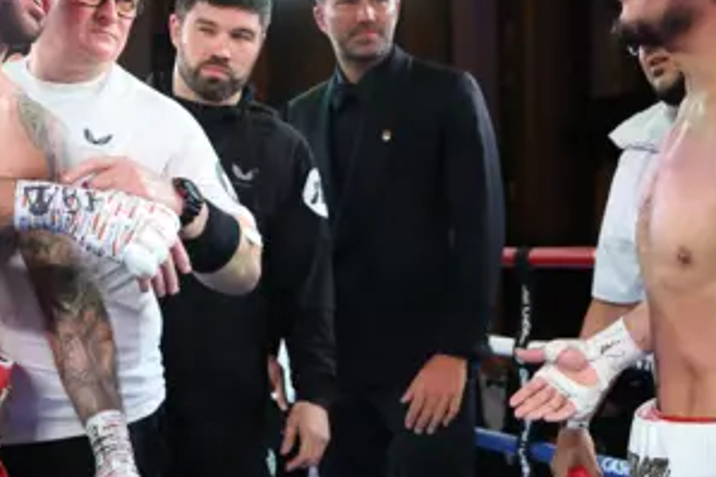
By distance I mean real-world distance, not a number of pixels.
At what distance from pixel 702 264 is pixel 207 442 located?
4.30 feet

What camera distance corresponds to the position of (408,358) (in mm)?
2729

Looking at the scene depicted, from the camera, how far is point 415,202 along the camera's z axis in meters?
2.78

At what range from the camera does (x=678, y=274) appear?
1.43 metres

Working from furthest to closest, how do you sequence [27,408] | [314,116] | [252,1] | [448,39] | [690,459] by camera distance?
[448,39], [314,116], [252,1], [27,408], [690,459]

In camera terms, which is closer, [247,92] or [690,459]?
[690,459]

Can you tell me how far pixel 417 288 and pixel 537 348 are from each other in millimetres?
1019

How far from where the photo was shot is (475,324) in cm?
265

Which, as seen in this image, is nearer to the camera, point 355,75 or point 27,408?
point 27,408

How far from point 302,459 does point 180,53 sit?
39.1 inches

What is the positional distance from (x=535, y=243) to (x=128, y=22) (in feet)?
25.2

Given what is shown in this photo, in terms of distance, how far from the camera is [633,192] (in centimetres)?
236

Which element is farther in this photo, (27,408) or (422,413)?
(422,413)

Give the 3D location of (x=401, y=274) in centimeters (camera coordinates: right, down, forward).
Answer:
(10, 9, 277)

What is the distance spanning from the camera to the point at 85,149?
2.08m

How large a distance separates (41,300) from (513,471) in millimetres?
4668

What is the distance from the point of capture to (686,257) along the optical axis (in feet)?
4.64

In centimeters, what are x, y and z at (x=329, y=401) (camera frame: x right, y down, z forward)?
(-7, 38, 259)

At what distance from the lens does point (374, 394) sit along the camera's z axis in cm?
273

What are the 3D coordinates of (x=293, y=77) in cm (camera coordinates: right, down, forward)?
(-60, -147, 1008)

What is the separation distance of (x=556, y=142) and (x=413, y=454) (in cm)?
731

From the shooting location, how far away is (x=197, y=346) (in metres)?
2.43

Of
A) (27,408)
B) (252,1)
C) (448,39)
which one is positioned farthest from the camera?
(448,39)
